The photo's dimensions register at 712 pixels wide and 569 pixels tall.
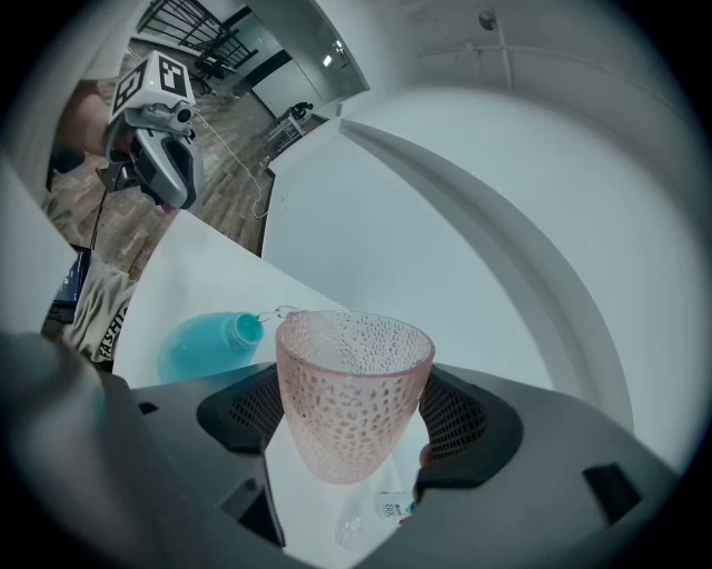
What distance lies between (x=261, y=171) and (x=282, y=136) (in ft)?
7.63

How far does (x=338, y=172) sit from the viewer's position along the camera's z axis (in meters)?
1.41

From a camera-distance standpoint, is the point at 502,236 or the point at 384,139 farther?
the point at 384,139

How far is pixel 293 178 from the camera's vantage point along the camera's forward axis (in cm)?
198.1

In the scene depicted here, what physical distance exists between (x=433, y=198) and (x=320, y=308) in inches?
31.31

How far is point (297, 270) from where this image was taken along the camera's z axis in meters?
1.05

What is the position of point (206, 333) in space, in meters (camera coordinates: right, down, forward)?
(-0.107, 0.037, 0.097)

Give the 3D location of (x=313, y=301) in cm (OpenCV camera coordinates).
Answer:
(-11.6, 5.5, 48.2)

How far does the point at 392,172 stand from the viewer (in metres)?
1.04

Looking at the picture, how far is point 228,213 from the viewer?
1.32 meters

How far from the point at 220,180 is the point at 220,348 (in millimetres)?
2168

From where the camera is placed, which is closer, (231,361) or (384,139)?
(231,361)

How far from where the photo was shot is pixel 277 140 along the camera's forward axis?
3.37 metres

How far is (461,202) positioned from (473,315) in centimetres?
55.3

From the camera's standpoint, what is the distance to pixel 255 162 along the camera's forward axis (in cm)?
215.0

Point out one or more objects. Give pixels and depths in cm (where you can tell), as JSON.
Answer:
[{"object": "cup", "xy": [354, 389]}, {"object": "container", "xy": [208, 342], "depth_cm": 9.5}]

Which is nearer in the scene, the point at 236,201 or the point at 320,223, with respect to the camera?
the point at 320,223

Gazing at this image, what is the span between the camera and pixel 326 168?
1600mm
